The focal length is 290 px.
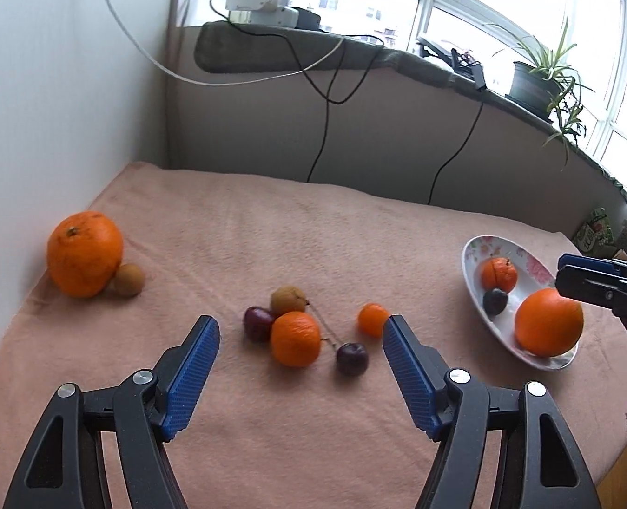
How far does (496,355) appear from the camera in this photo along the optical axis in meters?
0.211

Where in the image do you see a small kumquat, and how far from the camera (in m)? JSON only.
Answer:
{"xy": [373, 320], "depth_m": 0.204}

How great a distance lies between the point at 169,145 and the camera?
44.2cm

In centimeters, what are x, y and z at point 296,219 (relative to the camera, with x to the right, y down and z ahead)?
(-1.7, -3.7, 29.6)

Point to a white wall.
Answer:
(28,122)

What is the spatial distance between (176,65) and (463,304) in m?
0.518

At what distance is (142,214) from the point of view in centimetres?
25.6

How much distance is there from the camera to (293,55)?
351 mm

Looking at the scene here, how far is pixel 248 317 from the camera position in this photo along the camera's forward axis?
0.612 feet

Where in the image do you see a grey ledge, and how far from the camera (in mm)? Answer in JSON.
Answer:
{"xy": [353, 57], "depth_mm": 358}

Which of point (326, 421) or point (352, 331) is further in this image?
point (352, 331)

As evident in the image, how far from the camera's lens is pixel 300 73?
1.224 ft

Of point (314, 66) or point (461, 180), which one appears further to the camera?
point (461, 180)

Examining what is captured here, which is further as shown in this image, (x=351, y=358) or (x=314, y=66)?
(x=314, y=66)

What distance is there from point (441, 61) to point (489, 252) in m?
0.650

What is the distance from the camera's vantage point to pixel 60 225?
0.521ft

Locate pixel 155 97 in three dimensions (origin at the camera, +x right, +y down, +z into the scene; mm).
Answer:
(-243, -242, 343)

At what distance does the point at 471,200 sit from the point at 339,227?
402 millimetres

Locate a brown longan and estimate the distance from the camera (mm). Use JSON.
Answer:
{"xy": [288, 301], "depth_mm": 198}

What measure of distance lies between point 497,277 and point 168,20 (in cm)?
56.4

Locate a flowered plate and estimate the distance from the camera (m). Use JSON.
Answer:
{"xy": [474, 257], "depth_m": 0.274}

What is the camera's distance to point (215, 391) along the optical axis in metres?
0.156

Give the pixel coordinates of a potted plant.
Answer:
(539, 81)
